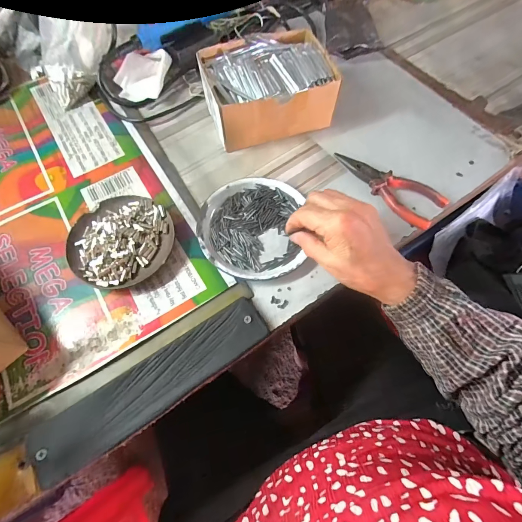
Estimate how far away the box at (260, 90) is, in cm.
41.7
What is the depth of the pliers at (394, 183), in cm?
38.1
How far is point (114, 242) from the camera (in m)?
0.329
